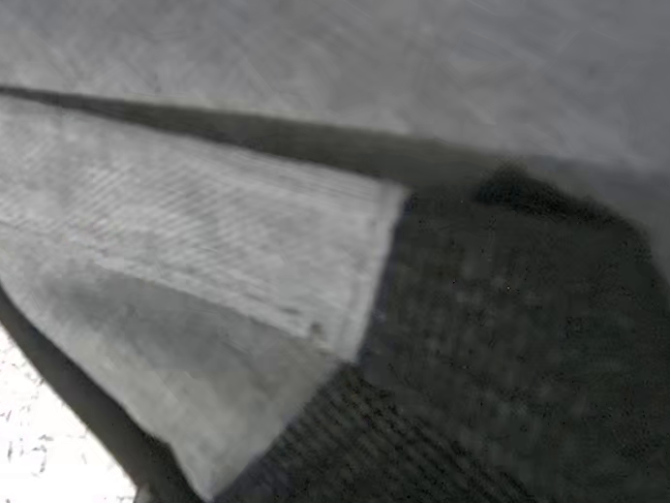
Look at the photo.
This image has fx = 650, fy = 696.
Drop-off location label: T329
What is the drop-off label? The drop-off label is T329.
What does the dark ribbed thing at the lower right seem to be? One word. Fabric
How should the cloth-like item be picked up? Pinch a loose fold gently and lift slowly so it doesn't snag.
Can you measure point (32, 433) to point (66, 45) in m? roughly 0.101 meters
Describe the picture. A blurry close-up shows what looks like light grey and dark ribbed material beneath a smooth grey surface, with a bright white patch in one corner.
